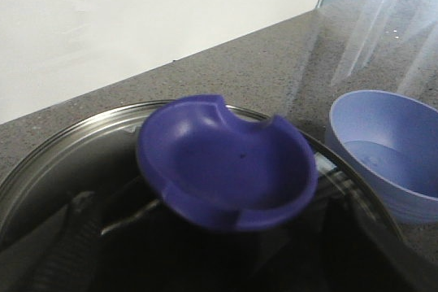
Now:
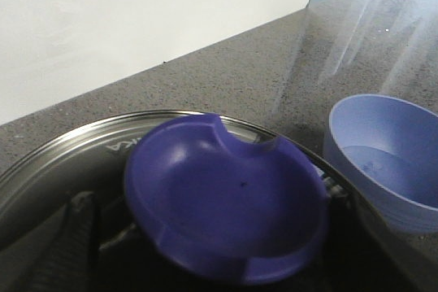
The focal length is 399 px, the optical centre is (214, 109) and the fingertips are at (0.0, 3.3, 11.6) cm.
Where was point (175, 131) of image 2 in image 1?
[182, 109]
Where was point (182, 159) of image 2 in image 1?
[188, 133]
